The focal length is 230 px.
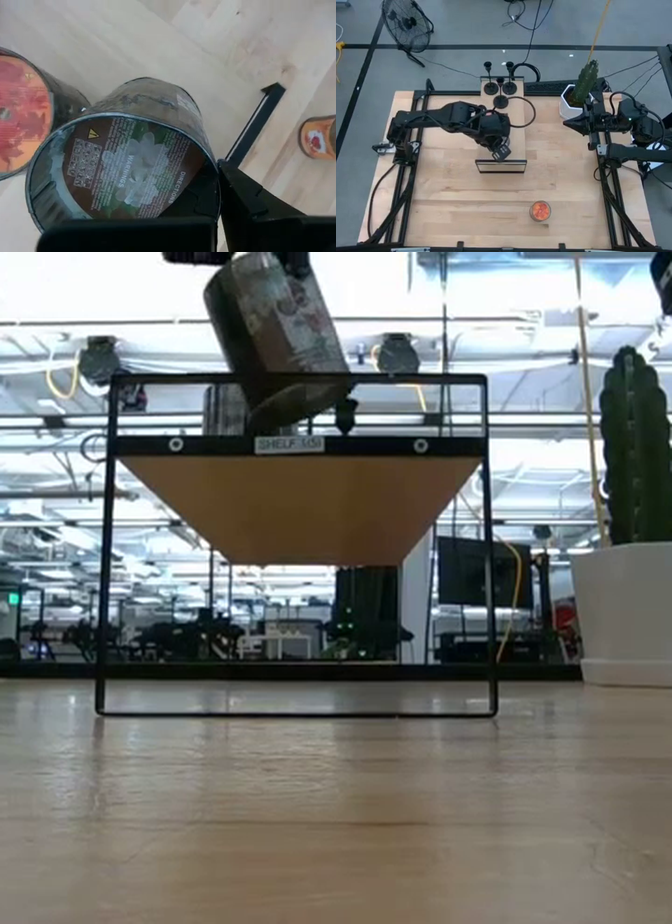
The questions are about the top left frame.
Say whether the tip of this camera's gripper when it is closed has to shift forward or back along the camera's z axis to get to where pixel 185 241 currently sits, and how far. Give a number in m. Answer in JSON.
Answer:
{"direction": "back", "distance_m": 0.072}

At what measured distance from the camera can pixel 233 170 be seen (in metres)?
0.089

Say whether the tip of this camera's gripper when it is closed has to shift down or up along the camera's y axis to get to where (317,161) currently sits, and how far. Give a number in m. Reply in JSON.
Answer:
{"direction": "down", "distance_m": 0.046}

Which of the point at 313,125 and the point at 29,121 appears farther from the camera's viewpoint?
the point at 313,125

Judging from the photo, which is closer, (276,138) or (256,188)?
(256,188)

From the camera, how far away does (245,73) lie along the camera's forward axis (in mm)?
388

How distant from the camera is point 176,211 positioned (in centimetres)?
6.1

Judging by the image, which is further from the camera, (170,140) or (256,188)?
(170,140)

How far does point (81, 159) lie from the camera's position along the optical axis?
0.110 meters

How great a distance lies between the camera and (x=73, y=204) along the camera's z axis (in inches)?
4.30

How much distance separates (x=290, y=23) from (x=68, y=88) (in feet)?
1.325

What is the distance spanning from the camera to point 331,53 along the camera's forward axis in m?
0.400

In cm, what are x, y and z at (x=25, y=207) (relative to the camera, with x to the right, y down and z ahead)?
(-20.8, 12.0, 35.4)

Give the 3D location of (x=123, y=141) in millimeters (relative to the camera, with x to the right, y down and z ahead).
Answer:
(-21, 8, 112)

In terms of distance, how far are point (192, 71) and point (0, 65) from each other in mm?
153

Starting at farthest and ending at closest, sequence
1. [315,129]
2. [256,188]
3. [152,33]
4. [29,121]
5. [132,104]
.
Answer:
[315,129] → [152,33] → [29,121] → [132,104] → [256,188]

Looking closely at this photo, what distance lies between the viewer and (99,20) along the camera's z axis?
0.230 metres

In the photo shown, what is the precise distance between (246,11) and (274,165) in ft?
0.915

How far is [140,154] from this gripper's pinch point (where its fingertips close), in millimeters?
36

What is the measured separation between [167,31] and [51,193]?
0.188 meters

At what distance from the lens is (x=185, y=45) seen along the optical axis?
23.4cm

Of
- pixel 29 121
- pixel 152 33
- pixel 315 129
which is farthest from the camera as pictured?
pixel 315 129

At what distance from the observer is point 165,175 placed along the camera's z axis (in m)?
0.116

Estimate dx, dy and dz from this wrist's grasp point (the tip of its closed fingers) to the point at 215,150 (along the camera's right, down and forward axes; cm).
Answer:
(2.7, 0.6, 12.2)

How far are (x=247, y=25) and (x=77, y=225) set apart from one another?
0.435 m

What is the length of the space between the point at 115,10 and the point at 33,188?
0.195 m

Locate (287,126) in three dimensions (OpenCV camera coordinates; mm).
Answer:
(215, 1, 386)
